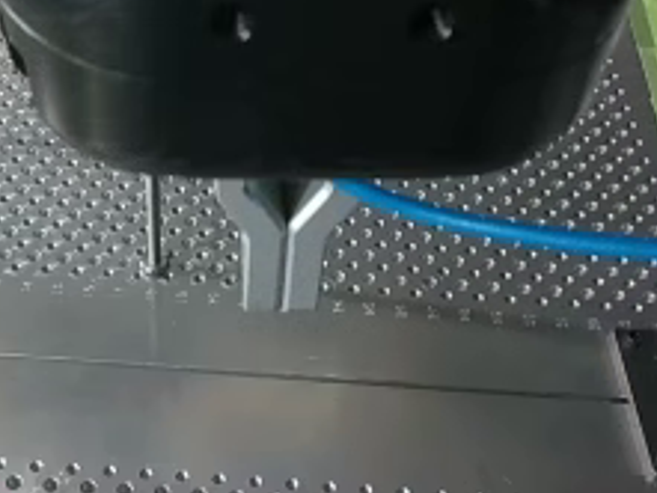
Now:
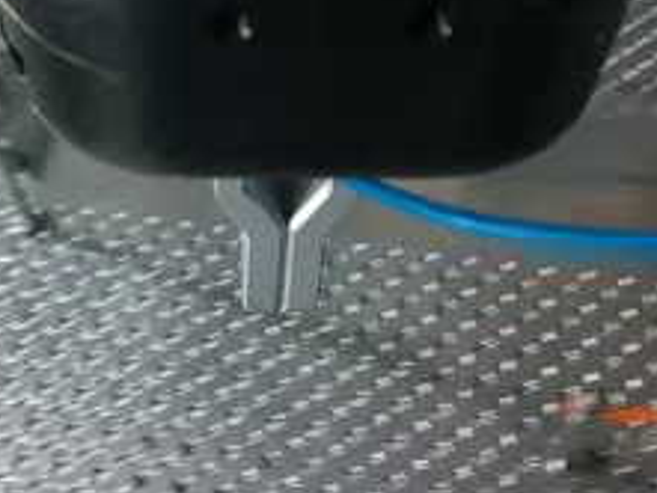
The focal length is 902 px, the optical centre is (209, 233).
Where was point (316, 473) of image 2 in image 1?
out of view
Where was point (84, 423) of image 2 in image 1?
out of view
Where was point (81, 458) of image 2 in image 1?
out of view
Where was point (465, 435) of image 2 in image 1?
out of view
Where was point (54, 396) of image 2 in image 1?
out of view
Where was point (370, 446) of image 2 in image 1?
out of view
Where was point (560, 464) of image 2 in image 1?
out of view
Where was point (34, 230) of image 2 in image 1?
out of view
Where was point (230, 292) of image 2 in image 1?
out of view
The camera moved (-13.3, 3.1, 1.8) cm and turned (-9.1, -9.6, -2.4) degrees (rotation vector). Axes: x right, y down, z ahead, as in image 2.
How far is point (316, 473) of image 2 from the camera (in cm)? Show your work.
In image 1: out of view, so can't triangulate
Estimated depth: about 43.7 cm
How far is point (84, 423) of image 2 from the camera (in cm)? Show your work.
In image 1: out of view, so can't triangulate
Estimated depth: about 46.1 cm
